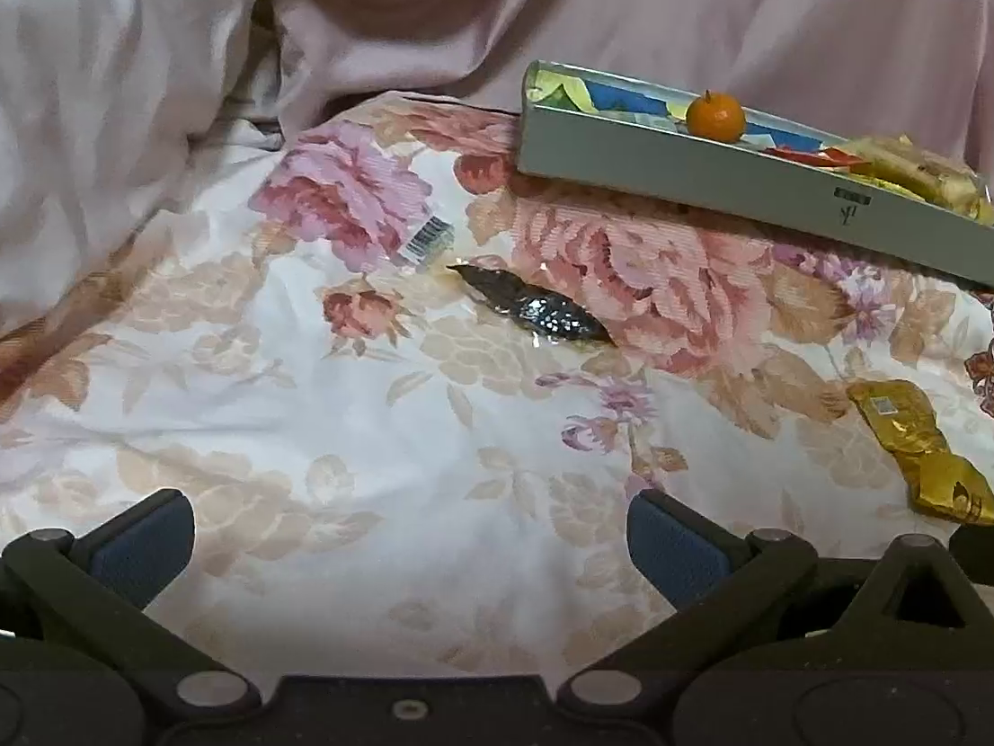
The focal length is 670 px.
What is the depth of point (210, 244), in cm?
37.3
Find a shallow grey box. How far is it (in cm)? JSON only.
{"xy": [762, 182], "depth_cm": 30.0}
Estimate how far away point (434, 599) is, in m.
0.190
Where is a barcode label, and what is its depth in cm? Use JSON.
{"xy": [429, 239], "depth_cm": 35.7}
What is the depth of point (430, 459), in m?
0.247
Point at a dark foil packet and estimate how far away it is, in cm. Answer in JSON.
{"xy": [533, 307], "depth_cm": 33.2}
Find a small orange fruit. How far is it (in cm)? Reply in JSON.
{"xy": [716, 116], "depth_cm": 33.0}
